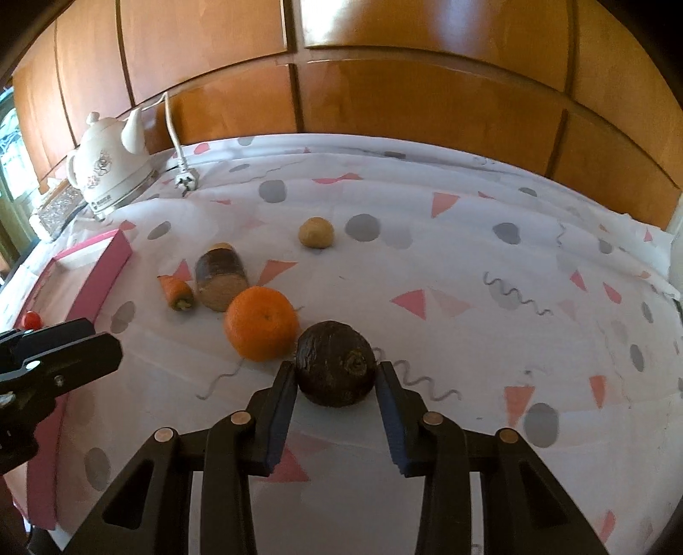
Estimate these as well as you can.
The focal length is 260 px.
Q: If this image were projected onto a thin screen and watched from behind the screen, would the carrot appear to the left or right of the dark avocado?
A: Right
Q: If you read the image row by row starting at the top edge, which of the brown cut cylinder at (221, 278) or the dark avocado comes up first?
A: The brown cut cylinder
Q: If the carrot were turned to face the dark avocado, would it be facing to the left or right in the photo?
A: Right
